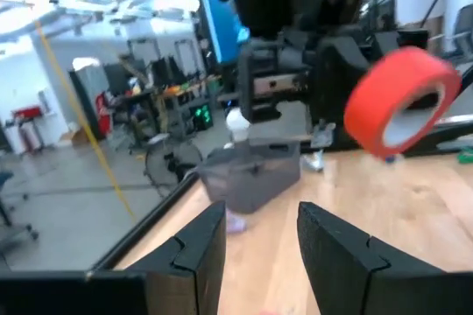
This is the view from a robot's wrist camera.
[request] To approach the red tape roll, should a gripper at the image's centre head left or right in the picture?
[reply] right
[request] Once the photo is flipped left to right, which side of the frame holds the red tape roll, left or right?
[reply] left
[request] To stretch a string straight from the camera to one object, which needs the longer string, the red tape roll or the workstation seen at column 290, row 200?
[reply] the workstation
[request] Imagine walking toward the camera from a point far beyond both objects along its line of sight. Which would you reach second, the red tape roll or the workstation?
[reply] the red tape roll
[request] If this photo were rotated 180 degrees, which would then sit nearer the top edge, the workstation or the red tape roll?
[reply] the workstation
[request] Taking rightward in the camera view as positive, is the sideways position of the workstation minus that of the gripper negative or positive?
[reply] positive
